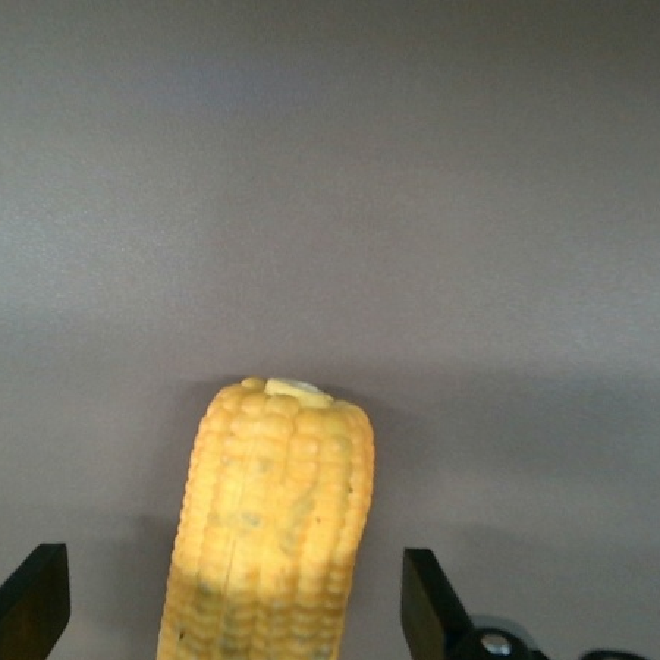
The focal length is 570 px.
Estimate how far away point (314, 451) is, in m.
0.138
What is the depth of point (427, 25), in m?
0.176
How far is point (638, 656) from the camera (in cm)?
9.8
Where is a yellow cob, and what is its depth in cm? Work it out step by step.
Pixel: (279, 484)
Edge pixels: (177, 533), (352, 567)
Apparent size = sqrt((352 - 177)**2 + (567 - 533)**2) = 178 px
Physical size ~ 4.6 cm
Distance = focal length * physical size / apparent size = 570 * 4.6 / 178 = 14.7 cm
